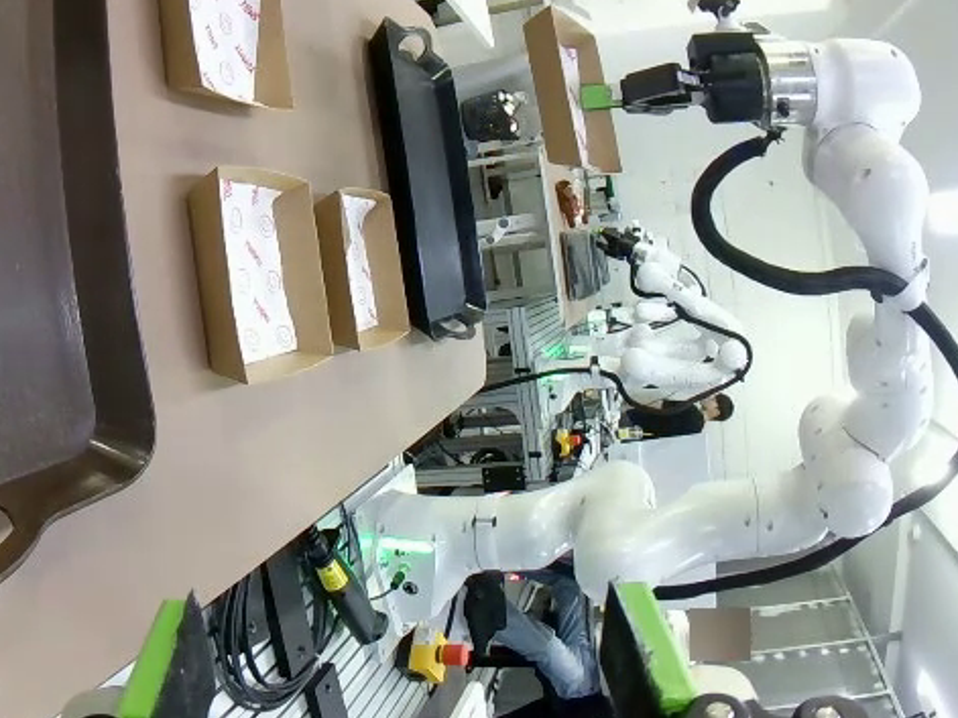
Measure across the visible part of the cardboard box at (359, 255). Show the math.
Real span ≈ 15.6 cm
Edge pixels: (350, 187), (373, 346)
Span in pixels = sqrt((373 - 350)^2 + (346 - 187)^2) = 161 px
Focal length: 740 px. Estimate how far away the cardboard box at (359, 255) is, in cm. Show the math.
Depth = focal length * real span / span in pixels = 740 * 15.6 / 161 = 71.7 cm
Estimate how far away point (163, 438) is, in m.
0.425
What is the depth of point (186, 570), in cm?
42.9
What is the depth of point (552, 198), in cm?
250.5
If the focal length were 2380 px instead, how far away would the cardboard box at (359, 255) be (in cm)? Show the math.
Depth = focal length * real span / span in pixels = 2380 * 15.6 / 161 = 230.6 cm
